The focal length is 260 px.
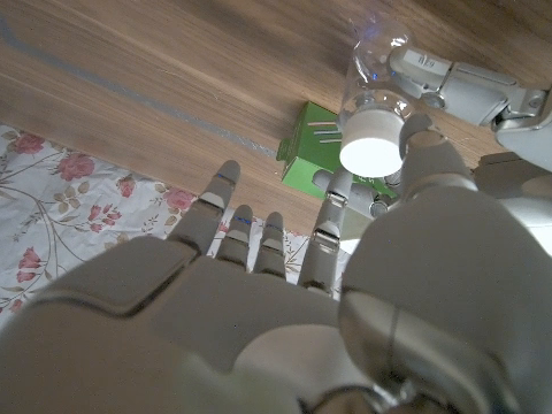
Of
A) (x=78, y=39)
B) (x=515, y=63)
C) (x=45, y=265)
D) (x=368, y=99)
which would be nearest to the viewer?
(x=368, y=99)

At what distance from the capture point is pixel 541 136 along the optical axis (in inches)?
4.67

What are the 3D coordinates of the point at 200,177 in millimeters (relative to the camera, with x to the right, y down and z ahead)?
(-146, -53, 523)

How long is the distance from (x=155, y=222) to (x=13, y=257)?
225 millimetres

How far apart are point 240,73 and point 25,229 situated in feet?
1.619

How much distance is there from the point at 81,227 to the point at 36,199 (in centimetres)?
8.4

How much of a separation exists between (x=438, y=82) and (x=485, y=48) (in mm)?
117

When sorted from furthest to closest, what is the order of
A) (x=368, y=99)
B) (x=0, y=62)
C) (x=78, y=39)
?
(x=0, y=62), (x=78, y=39), (x=368, y=99)

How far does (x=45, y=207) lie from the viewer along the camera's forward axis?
519 millimetres

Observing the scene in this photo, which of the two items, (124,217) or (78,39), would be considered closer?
(78,39)

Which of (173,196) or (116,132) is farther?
(173,196)

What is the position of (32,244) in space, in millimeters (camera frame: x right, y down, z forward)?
(-437, 64, 501)

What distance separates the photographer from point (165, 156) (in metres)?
0.486

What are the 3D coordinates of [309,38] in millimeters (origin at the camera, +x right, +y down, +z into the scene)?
(32, -142, 237)

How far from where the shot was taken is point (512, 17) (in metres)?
0.180

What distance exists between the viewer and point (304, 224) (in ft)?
1.961

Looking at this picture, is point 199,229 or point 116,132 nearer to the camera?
point 199,229

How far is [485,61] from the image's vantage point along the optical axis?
0.682 ft

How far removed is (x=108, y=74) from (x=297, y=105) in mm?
241

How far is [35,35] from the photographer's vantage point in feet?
1.061

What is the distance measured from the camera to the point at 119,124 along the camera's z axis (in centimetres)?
43.6

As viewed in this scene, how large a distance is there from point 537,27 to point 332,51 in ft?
0.506

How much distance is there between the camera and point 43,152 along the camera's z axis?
0.545 meters
